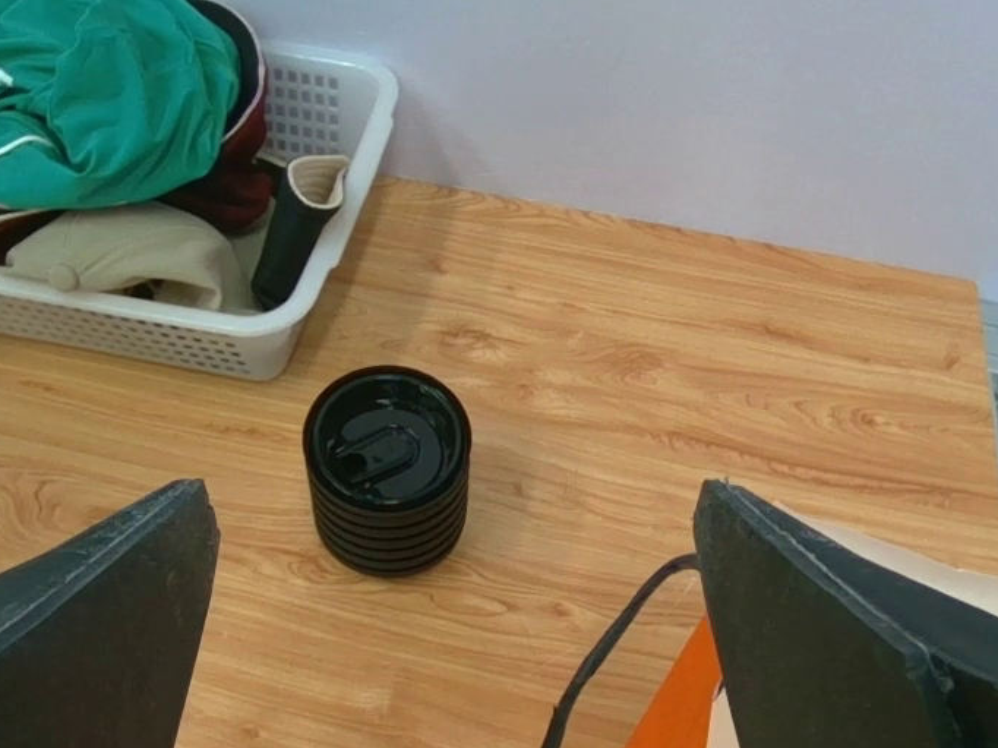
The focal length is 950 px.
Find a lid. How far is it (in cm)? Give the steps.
Pixel: (385, 429)
Opposite edges: (305, 439), (470, 439)
Apparent span = 470 - 305 = 165 px
True span ≈ 8.9 cm
Depth = focal length × true span / apparent span = 950 × 8.9 / 165 = 51.2 cm
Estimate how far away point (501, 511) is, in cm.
58.4
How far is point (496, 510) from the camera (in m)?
0.58
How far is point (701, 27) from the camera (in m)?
0.60
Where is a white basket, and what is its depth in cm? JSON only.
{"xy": [332, 88], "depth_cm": 69.0}
